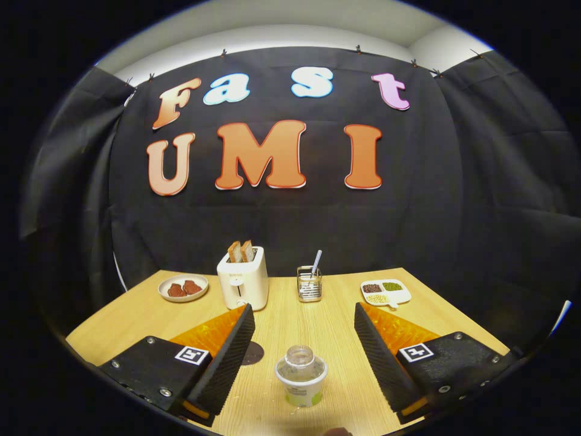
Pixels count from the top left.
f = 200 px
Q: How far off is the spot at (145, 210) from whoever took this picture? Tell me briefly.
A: The scene depth at the spot at (145, 210) is 76 cm.
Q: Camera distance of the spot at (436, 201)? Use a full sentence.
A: The spot at (436, 201) appears at a camera distance of 67 cm.
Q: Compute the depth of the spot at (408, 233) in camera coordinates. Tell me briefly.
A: The spot at (408, 233) sits 70 cm from the camera.
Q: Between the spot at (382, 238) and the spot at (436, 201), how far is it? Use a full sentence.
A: The real-world distance between the spot at (436, 201) and the spot at (382, 238) is approximately 31 cm.
